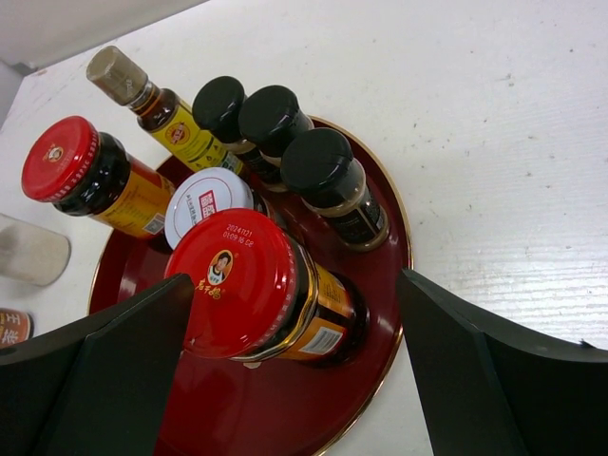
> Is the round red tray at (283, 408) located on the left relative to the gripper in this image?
yes
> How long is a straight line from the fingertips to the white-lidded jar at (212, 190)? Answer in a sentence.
The white-lidded jar at (212, 190) lies roughly 11.0 cm from the fingertips.
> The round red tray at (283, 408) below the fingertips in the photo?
Yes.
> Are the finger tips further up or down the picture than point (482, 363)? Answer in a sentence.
The finger tips are further up in the picture.
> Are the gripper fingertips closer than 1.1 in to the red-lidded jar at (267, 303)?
yes
